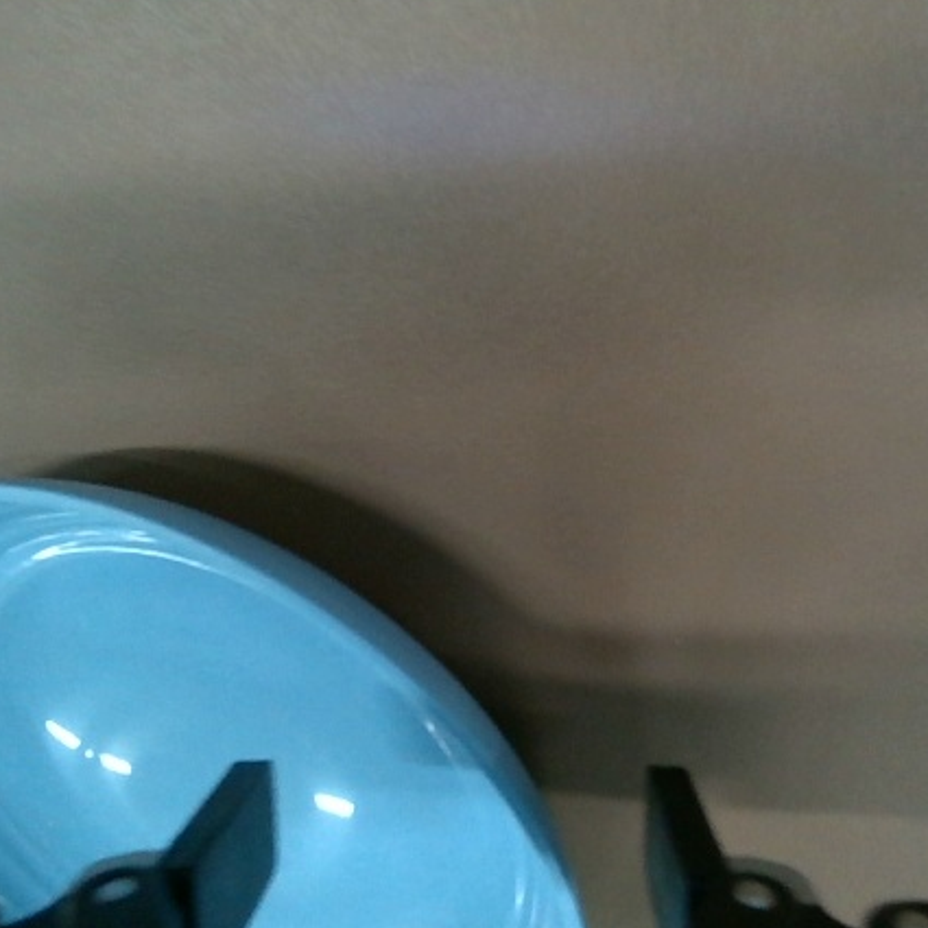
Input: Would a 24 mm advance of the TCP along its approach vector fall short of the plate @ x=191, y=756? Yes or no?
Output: Yes
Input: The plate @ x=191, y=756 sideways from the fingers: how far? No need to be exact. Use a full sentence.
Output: The left-right offset of the plate @ x=191, y=756 with respect to the end effector is 7 cm left.
